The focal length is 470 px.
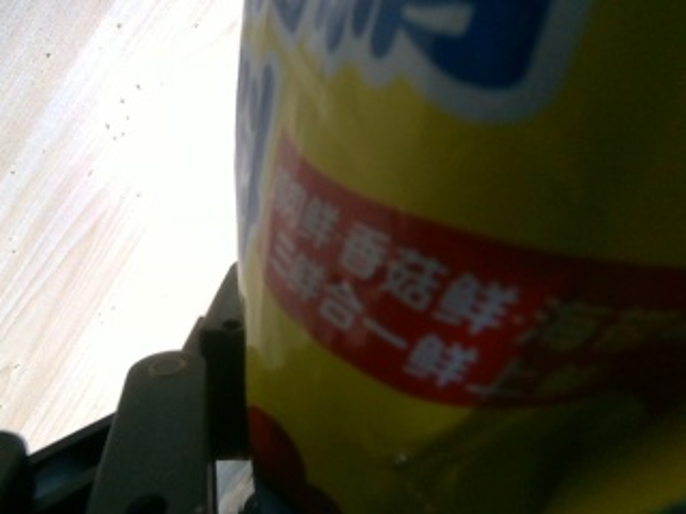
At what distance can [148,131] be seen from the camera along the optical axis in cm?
25.9

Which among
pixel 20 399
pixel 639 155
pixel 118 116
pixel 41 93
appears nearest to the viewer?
pixel 639 155

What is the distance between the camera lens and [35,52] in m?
0.181

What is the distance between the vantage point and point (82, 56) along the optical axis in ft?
0.654

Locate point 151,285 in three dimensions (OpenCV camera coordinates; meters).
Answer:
(-0.147, 0.022, 0.349)

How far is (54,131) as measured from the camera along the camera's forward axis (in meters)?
0.207

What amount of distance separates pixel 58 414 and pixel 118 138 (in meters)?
0.225

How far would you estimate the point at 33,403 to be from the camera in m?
0.304

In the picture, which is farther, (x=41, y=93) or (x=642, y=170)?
(x=41, y=93)

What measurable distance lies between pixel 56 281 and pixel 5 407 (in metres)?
0.098

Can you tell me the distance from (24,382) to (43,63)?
0.673 feet

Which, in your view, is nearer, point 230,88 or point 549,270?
point 549,270

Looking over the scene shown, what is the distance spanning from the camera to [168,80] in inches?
9.87

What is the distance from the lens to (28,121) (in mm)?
195

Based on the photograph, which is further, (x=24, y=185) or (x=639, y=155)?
(x=24, y=185)

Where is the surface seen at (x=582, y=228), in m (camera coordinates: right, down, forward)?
(0.023, -0.003, 0.047)

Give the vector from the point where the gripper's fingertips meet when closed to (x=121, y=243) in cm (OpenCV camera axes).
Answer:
(-14.6, -1.5, 18.0)

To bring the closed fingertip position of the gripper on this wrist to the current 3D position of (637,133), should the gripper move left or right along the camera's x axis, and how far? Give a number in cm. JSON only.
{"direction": "right", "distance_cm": 2.4}

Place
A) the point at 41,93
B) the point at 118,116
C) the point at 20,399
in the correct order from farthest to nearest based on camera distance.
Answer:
1. the point at 20,399
2. the point at 118,116
3. the point at 41,93

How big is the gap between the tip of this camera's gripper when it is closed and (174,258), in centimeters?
27.6

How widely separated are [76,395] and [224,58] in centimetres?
26.9

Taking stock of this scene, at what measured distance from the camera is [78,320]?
11.77 inches

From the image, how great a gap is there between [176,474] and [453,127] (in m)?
0.051

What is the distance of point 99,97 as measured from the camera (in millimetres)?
218

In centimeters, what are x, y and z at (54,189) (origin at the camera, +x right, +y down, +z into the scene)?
(-14.5, -3.4, 22.5)

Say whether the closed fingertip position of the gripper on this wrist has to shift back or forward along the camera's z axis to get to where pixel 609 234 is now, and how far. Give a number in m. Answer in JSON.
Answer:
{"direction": "back", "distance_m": 0.066}

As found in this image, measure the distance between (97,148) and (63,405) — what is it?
21.4 cm
